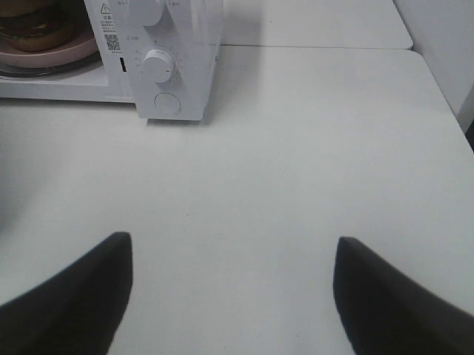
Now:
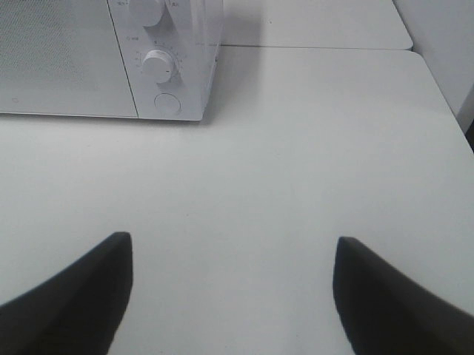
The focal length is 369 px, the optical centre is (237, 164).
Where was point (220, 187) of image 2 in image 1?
[220, 187]
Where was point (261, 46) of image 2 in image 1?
[261, 45]
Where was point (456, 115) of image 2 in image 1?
[456, 114]
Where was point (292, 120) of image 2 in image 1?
[293, 119]
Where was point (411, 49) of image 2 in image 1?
[411, 48]
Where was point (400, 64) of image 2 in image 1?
[400, 64]
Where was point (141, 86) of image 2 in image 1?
[141, 85]
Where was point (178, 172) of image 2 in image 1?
[178, 172]
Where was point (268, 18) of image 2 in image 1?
[268, 17]
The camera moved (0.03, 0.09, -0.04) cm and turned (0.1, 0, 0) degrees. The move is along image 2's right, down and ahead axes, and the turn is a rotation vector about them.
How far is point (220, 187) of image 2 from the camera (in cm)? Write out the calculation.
Same point in image 1: (220, 187)
Lens distortion: small
Without the rotation = (220, 187) rotated by (-0.1, 0, 0) degrees = (220, 188)
Parallax in y = 188 - 187 = 1 px, too small to triangulate
Depth by eye: about 45.6 cm
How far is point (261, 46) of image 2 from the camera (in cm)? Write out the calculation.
Same point in image 1: (261, 45)
Lens distortion: small
Without the rotation = (261, 45) rotated by (-0.1, 0, 0) degrees = (261, 46)
Parallax in x = 261 - 261 = 0 px, too small to triangulate
Depth by eye: about 68.3 cm
